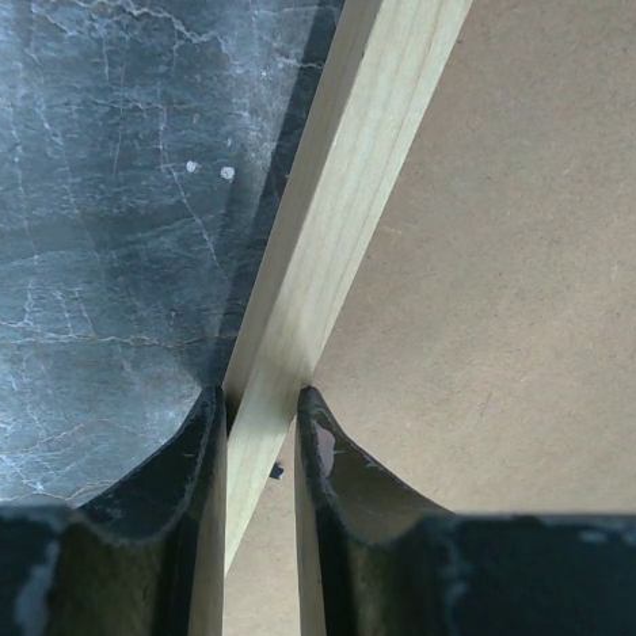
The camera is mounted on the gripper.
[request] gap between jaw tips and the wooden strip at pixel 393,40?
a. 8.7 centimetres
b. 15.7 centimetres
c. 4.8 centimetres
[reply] a. 8.7 centimetres
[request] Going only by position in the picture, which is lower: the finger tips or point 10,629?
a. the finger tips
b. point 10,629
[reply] b. point 10,629
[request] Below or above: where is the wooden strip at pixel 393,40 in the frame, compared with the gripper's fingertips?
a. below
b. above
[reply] b. above
